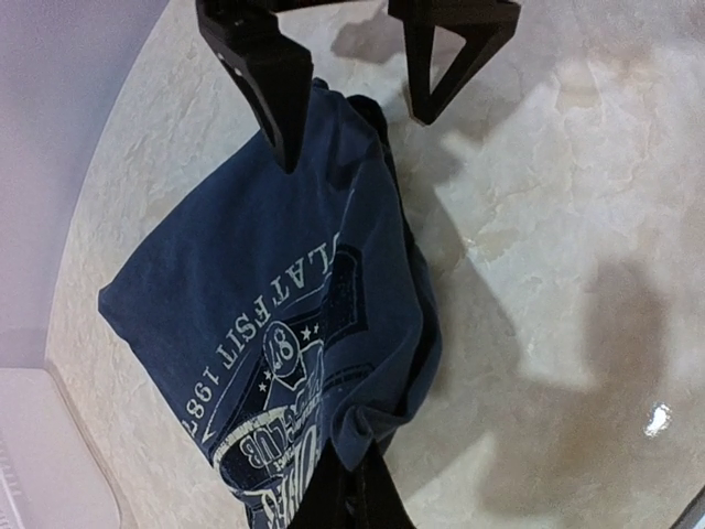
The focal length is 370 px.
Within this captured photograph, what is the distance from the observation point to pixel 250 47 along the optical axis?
0.106 m

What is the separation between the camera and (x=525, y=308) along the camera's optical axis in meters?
0.190

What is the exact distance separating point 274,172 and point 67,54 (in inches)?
15.17

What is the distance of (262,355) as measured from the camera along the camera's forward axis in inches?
9.80

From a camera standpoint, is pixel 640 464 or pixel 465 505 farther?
pixel 465 505

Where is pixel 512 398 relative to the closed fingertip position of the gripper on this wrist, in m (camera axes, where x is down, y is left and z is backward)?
(0.026, -0.091, -0.095)

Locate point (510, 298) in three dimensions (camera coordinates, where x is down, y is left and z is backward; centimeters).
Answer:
(2.2, -8.9, -19.5)

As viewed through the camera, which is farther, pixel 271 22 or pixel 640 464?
pixel 640 464

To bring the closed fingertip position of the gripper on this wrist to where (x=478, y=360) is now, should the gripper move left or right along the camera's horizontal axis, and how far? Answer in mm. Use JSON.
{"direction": "right", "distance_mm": 73}

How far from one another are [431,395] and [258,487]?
151 millimetres

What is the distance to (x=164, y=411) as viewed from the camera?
1.024 ft

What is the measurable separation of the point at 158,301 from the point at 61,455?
308mm

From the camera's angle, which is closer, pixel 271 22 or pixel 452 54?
pixel 271 22

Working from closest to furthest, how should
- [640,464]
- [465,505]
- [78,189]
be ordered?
[640,464], [465,505], [78,189]

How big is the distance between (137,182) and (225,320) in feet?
0.705

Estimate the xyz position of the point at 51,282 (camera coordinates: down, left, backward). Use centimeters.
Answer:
(3.8, 47.4, -46.5)

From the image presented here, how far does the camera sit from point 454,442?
19.9 centimetres

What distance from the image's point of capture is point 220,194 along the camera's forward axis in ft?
0.860

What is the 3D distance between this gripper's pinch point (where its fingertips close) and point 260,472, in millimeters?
193

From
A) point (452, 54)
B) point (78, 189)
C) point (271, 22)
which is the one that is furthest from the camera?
point (78, 189)

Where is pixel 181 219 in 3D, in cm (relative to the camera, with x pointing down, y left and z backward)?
(-3.0, 13.1, -27.1)

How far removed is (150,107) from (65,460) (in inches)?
17.81

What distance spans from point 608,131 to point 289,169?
0.181 m

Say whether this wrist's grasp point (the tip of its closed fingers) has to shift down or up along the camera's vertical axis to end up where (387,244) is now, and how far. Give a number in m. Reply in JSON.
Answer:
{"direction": "up", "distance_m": 0.060}

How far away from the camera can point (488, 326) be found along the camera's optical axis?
0.653ft

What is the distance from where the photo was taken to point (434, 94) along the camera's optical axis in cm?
19.2

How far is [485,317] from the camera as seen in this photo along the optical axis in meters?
0.200
